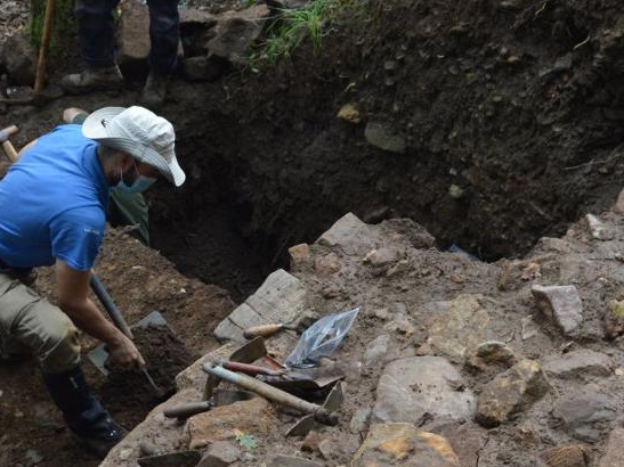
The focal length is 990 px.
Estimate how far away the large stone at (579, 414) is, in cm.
259.2
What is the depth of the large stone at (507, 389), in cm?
271.7
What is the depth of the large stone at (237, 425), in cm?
295.3
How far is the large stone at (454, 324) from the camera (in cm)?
313.9
